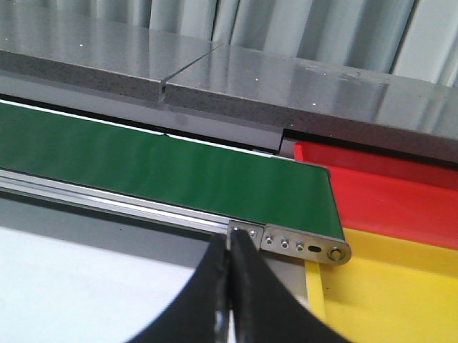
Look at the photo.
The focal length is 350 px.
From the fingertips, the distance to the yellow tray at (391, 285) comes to 13 inches.
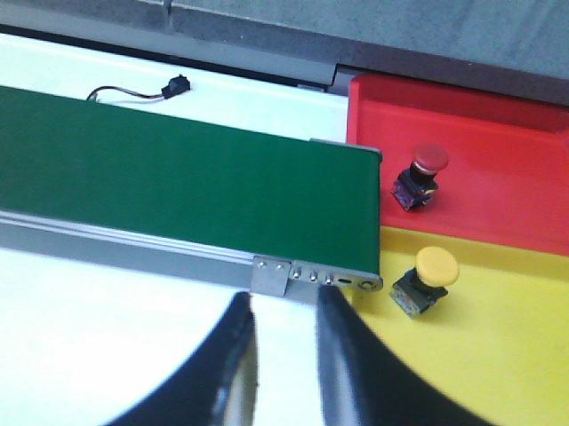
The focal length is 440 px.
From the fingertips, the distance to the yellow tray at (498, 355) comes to 15 inches.
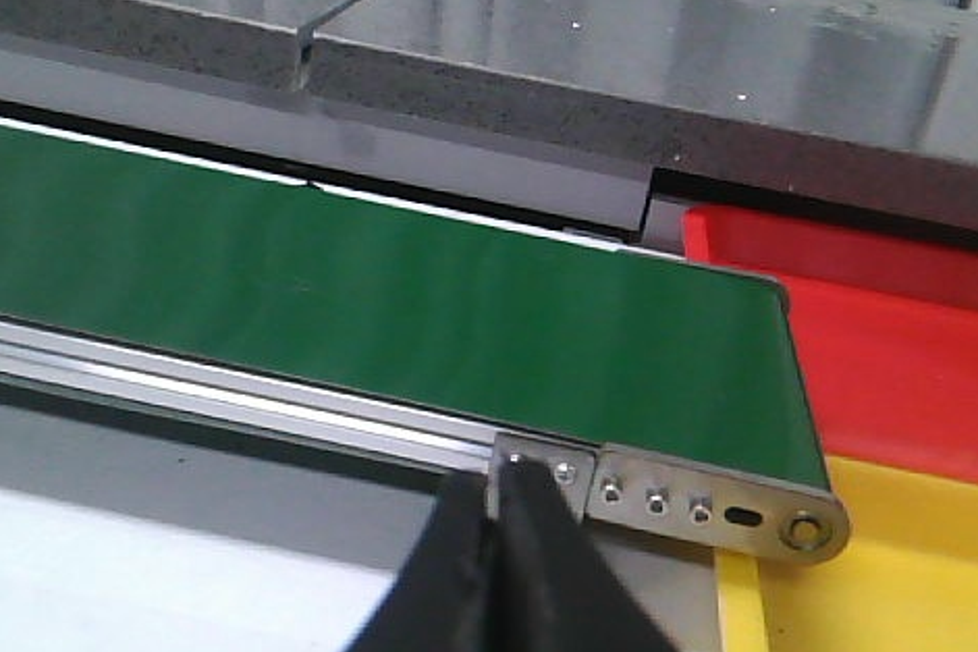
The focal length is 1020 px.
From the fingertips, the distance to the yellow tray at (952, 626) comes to 13 inches.
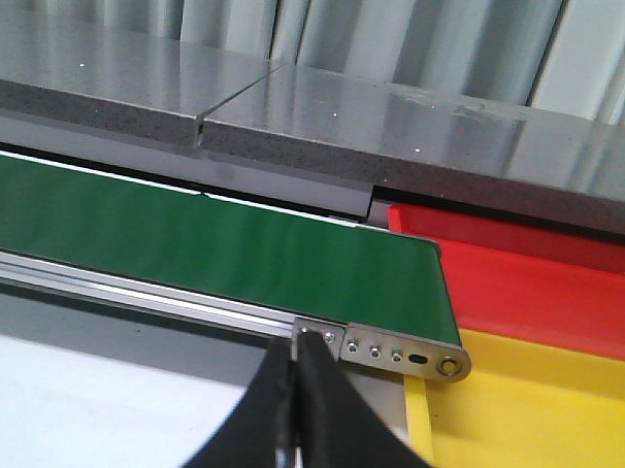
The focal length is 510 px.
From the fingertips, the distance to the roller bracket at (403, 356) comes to 9 inches.
